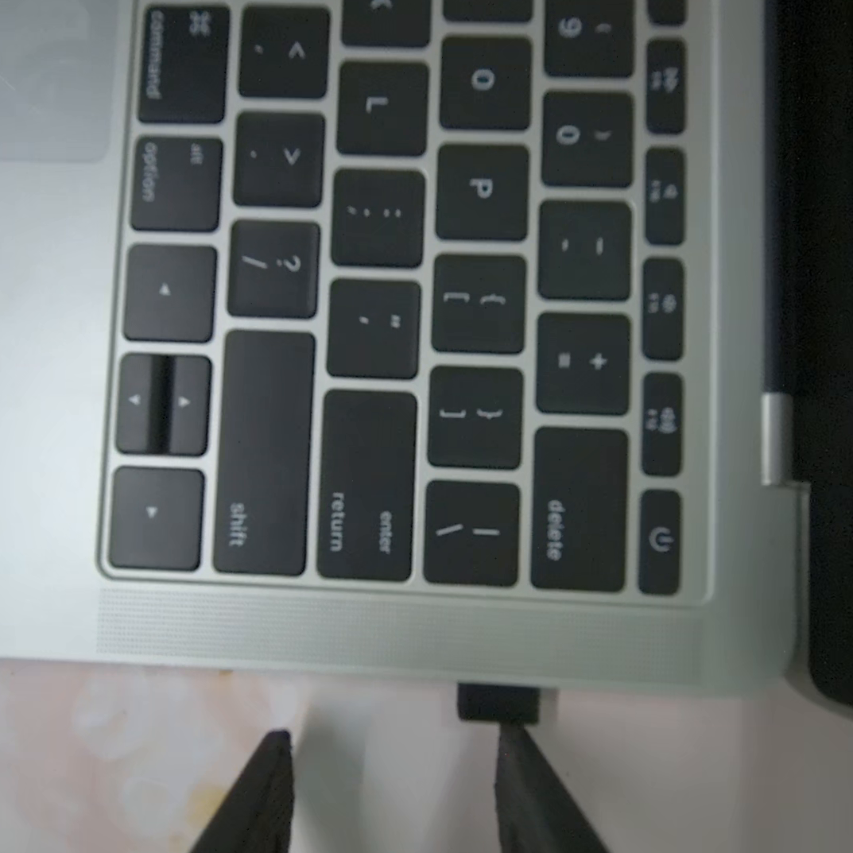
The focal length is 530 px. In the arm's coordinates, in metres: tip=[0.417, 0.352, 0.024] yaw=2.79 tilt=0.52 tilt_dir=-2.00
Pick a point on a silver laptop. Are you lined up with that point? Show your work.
Silver laptop: pixel (176, 328)
Spot straight below the gripper: (391, 745)
Gap right in the image ≈ -0.039 m
Gap up in the image ≈ 0.072 m
Image right, in the arm's axes = (cos(yaw), sin(yaw)) = (cos(2.79), sin(2.79)) = (-0.939, 0.344)
Image up, in the arm's axes = (-sin(yaw), cos(yaw)) = (-0.344, -0.939)
Move = gap right × image right + gap up × image up = -0.039 × (-0.939, 0.344) + 0.072 × (-0.344, -0.939) = (0.012, -0.081) m
Target = tip + move = (0.417, 0.352) + (0.012, -0.081) = (0.429, 0.271) m
Distance to move = √(0.012² + (-0.081)²) = 0.082 m
Lined up (within 0.02 m)? 0.082 ≥ 0.02, so no
